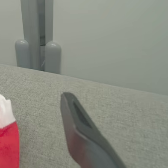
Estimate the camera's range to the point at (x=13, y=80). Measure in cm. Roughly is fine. About 21 cm.
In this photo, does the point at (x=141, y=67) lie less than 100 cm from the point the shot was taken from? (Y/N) Y.
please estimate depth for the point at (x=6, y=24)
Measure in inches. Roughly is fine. About 19 in.
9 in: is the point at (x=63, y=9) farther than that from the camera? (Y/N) Y.
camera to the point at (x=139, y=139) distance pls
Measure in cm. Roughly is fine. About 17 cm.
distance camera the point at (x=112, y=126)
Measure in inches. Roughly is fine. About 7 in.
